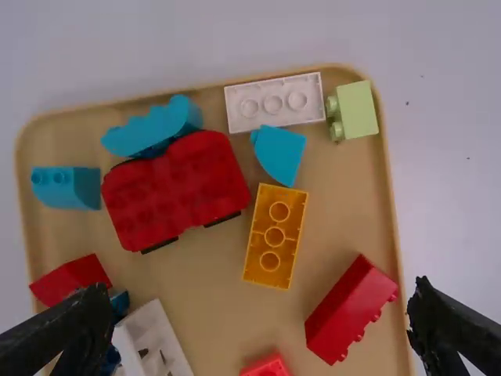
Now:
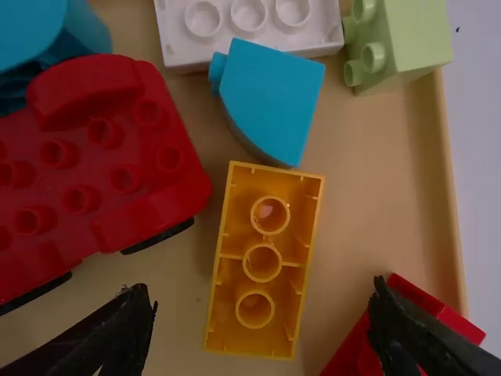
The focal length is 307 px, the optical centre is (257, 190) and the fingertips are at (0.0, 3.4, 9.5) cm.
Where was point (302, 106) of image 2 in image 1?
[295, 157]
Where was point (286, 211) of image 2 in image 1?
[288, 209]
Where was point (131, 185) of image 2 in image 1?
[210, 194]
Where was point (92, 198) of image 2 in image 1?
[192, 199]
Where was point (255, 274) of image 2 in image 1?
[271, 243]
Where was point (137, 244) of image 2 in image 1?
[211, 222]
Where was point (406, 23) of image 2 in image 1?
[352, 113]
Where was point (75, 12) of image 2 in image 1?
[191, 113]
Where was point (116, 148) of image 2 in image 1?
[204, 176]
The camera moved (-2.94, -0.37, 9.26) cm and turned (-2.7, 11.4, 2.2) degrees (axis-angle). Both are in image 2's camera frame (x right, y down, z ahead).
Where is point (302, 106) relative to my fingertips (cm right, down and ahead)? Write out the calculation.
Same point in image 1: (295, 157)
Lens distortion: small
Corrected for the turn = (295, 157) rotated by (2.7, -11.4, -2.2) degrees = (232, 142)
Shift in x = 232 - 302 = -70 px
Pixels from centre = 232 - 257 = -25 px
Depth = (focal length * move right - pixels from centre * move ahead) / shift = (307 * (-2.94) - (-25) * 9.26) / (-70) = (-902.58 - (-231.5)) / (-70) = -671.08 / (-70) = 9.6 cm
Right of the camera = (x - centre x) * depth / focal length = (302 - 257) * 9.6 / 307 = 1.4 cm
Down from the camera = (y - centre y) * depth / focal length = (106 - 190) * 9.6 / 307 = -2.6 cm
From the fingertips = (right, down, depth) - fingertips = (1.4, -2.6, 9.6) - (0.0, 3.4, 9.5) = (1.4, -6.0, 0.1) cm
Between the fingers? no
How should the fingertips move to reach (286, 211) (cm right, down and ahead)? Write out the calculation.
Same point in image 1: (288, 209)
Lens distortion: small
Corrected for the turn = (288, 209) rotated by (2.7, -11.4, -2.2) degrees = (227, 194)
Shift in x = 227 - 286 = -59 px
Pixels from centre = 227 - 257 = -30 px
Depth = (focal length * move right - pixels from centre * move ahead) / shift = (307 * (-2.94) - (-30) * 9.26) / (-59) = (-902.58 - (-277.8)) / (-59) = -624.78 / (-59) = 10.6 cm
Right of the camera = (x - centre x) * depth / focal length = (286 - 257) * 10.6 / 307 = 1.0 cm
Down from the camera = (y - centre y) * depth / focal length = (211 - 190) * 10.6 / 307 = 0.7 cm
From the fingertips = (right, down, depth) - fingertips = (1.0, 0.7, 10.6) - (0.0, 3.4, 9.5) = (1.0, -2.7, 1.1) cm
Between the fingers? no
